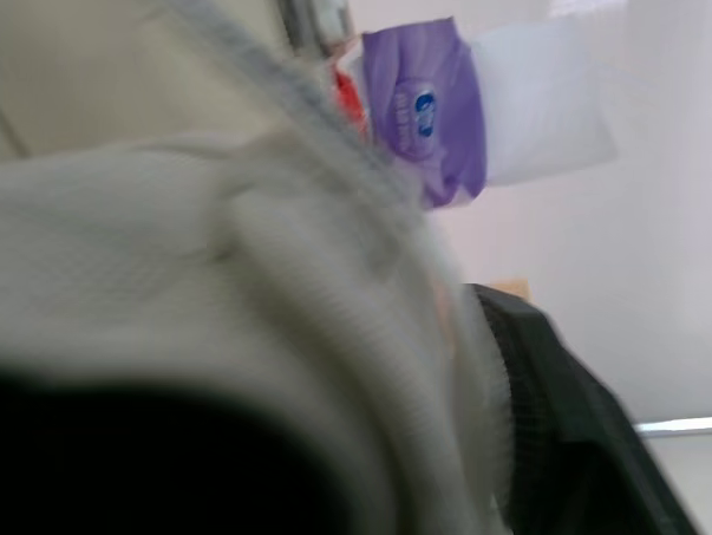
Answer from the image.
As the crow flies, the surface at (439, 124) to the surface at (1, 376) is 286 millimeters.
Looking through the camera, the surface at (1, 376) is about 57 millimeters away.
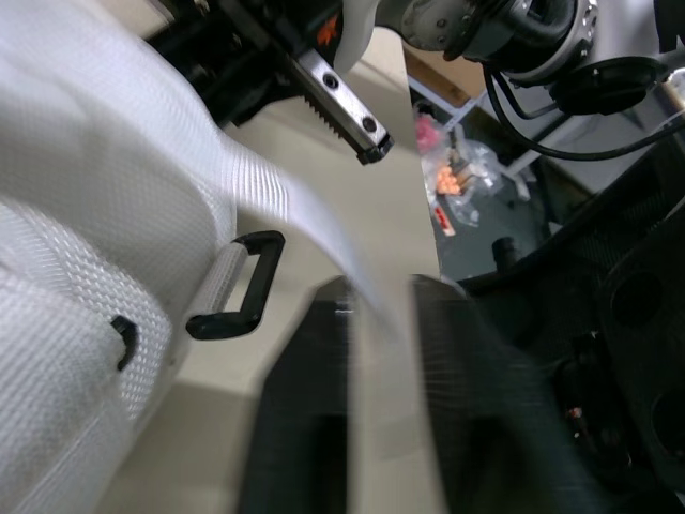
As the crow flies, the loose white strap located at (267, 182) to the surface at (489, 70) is 245 millimeters.
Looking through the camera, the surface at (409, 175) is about 261 millimeters away.
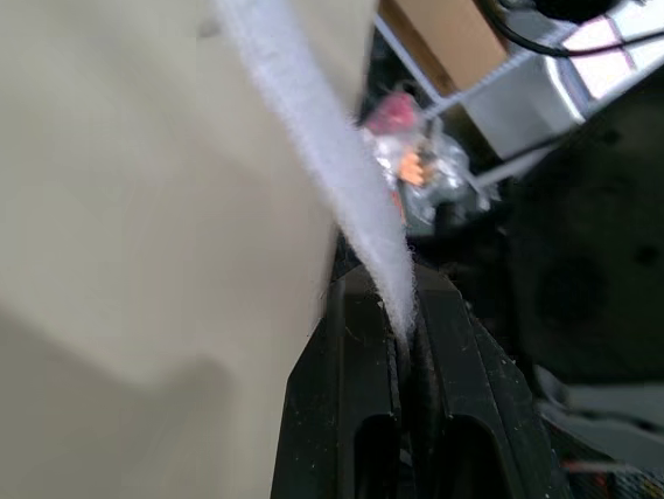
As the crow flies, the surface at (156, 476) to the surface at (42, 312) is 39 millimeters.
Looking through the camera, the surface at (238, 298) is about 123 millimeters away.
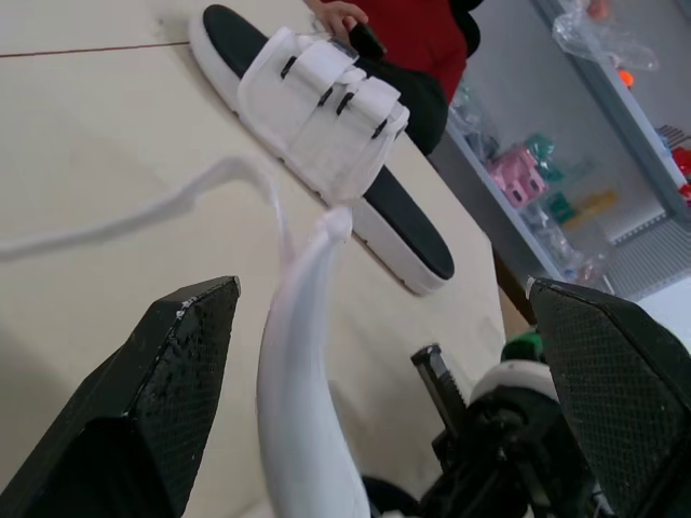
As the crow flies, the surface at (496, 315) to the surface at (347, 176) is 291 millimeters.
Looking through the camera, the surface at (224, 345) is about 89 millimeters away.
